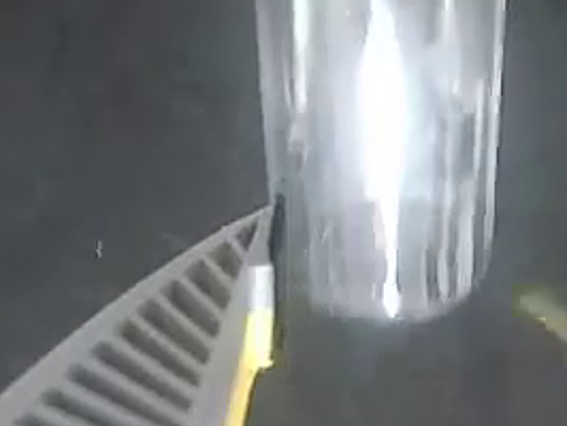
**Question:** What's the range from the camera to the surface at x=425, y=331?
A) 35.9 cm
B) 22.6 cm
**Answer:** B

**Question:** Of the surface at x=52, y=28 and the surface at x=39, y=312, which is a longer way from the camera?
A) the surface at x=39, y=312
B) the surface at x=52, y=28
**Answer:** A

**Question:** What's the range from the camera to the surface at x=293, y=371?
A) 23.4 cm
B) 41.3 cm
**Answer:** A

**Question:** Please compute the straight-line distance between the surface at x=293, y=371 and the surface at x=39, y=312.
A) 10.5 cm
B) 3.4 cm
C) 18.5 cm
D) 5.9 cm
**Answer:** D

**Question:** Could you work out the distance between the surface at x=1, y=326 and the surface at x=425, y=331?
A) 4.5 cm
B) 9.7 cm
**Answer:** B

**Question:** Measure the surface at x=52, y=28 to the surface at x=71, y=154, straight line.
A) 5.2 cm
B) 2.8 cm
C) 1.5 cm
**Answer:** B

